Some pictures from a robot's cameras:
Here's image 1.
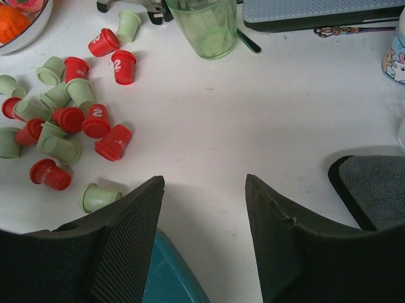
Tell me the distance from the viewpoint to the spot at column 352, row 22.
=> Approximately 29.5 cm.
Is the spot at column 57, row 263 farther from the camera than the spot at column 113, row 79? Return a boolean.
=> false
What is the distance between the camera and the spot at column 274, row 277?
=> Approximately 8.9 cm.
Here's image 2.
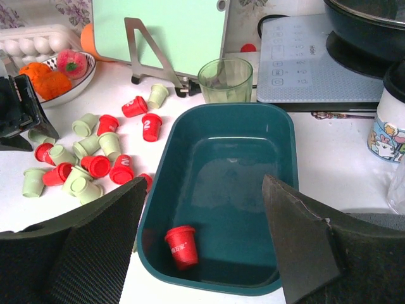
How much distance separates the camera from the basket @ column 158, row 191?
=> It's about 30.0 cm away.
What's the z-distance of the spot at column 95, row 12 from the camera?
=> Close to 54.4 cm.
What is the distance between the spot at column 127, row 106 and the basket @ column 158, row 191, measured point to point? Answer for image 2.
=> It's about 23.4 cm.
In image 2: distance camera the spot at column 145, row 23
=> The spot at column 145, row 23 sits about 47.3 cm away.
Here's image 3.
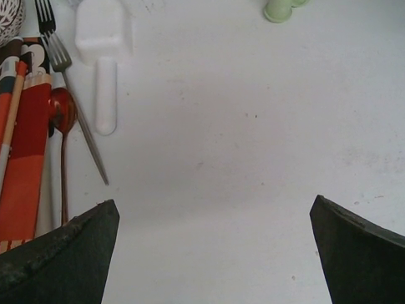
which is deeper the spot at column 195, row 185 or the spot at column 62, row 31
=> I think the spot at column 62, row 31.
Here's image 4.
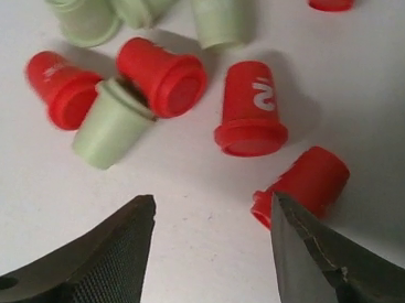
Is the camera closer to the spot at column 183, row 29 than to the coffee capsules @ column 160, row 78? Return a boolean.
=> false
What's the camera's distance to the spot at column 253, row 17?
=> About 24.5 cm from the camera.
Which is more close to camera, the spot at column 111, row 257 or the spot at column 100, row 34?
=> The spot at column 111, row 257 is nearer the lens.
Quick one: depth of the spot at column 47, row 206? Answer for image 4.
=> The depth is 25.1 cm.
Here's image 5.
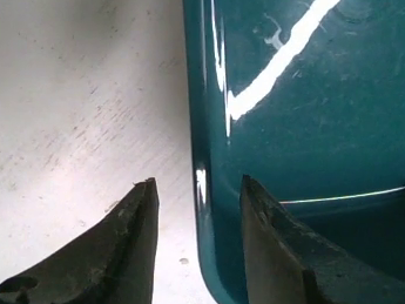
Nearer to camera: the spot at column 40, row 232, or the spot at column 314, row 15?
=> the spot at column 314, row 15
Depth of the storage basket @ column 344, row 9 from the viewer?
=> Roughly 18.6 cm.
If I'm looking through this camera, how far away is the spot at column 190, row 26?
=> The depth is 18.1 cm.
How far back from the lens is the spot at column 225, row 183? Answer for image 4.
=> Estimated at 23.1 cm.
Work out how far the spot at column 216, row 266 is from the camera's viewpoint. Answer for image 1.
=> Around 25.0 cm.
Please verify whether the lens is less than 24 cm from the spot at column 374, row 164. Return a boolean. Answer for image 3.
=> false
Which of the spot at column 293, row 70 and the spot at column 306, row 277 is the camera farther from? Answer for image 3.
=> The spot at column 293, row 70 is the more distant one.
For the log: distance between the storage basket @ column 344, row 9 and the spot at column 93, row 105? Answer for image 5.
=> That's roughly 11.2 cm.
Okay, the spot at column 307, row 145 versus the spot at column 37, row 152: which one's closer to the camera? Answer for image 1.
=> It looks like the spot at column 307, row 145 is nearer.
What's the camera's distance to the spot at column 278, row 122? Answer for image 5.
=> I'd estimate 20.6 cm.
